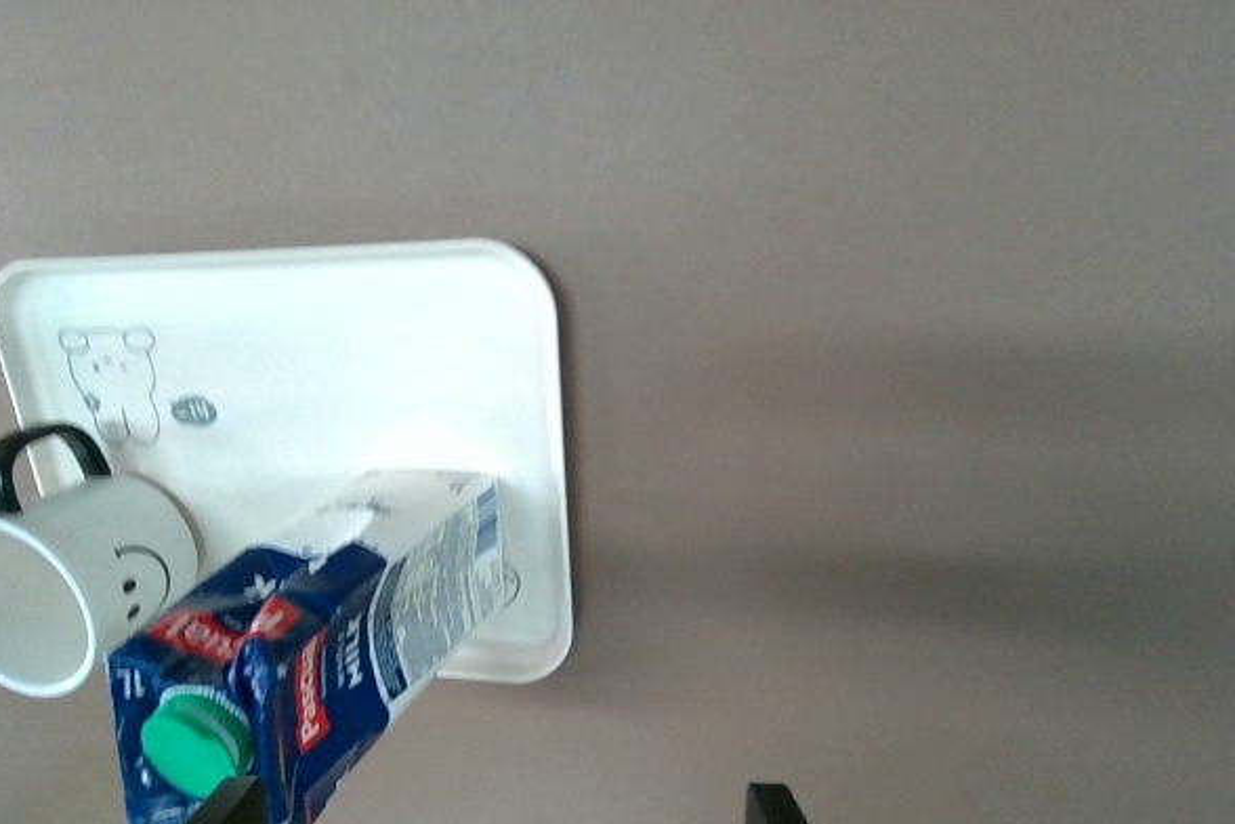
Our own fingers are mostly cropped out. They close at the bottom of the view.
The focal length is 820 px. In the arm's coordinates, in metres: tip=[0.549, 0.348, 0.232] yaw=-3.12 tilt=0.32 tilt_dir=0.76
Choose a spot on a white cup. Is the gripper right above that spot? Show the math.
White cup: pixel (38, 587)
Where the gripper would land: (660, 475)
Offset right in the image ~ -0.330 m
Offset up in the image ~ -0.071 m
Image right, in the arm's axes = (cos(yaw), sin(yaw)) = (cos(-3.12), sin(-3.12)) = (-1.000, -0.022)
Image up, in the arm's axes = (-sin(yaw), cos(yaw)) = (0.022, -1.000)
Move = offset right * image right + offset up * image up = -0.330 * (-1.000, -0.022) + (-0.071) * (0.022, -1.000) = (0.328, 0.078) m
Target = tip + move = (0.549, 0.348) + (0.328, 0.078) = (0.877, 0.426) m
Distance to move = sqrt(0.328**2 + 0.078**2) = 0.337 m
Lined up (within 0.02 m)? 0.337 >= 0.02, so no
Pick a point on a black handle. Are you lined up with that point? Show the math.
Black handle: pixel (1, 461)
Where the gripper would land: (660, 475)
Offset right in the image ~ -0.304 m
Offset up in the image ~ 0.009 m
Image right, in the arm's axes = (cos(yaw), sin(yaw)) = (cos(-3.12), sin(-3.12)) = (-1.000, -0.022)
Image up, in the arm's axes = (-sin(yaw), cos(yaw)) = (0.022, -1.000)
Move = offset right * image right + offset up * image up = -0.304 * (-1.000, -0.022) + 0.009 * (0.022, -1.000) = (0.304, -0.002) m
Target = tip + move = (0.549, 0.348) + (0.304, -0.002) = (0.853, 0.346) m
Distance to move = sqrt(0.304**2 + (-0.002)**2) = 0.304 m
Lined up (within 0.02 m)? 0.304 >= 0.02, so no
